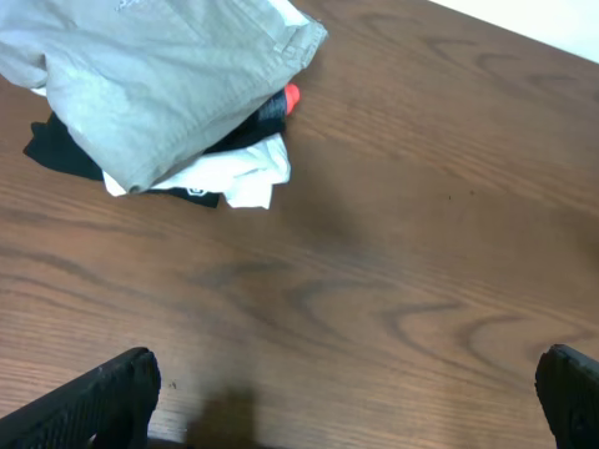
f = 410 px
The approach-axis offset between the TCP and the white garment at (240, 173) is 0.35 m.
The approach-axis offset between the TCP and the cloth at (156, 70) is 0.29 m.
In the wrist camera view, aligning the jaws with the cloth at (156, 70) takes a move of 0.16 m to the left and 0.04 m up.
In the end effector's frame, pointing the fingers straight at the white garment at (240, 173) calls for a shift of 0.12 m to the left and 0.07 m down.
